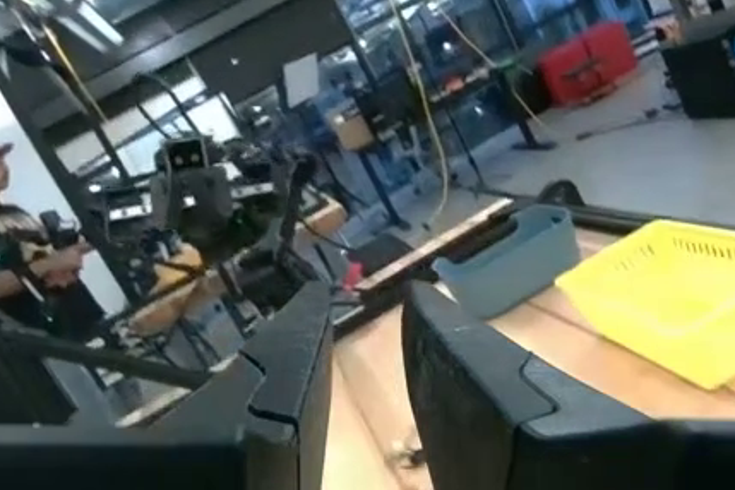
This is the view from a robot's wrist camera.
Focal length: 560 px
Q: What's the lateral misalignment of the yellow bin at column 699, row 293 relative to the jaws? Give it in inches.
A: 11 in right
Q: How far is it, along the gripper's heading, from the fingertips to the yellow bin? Give it in inches.
A: 12 in
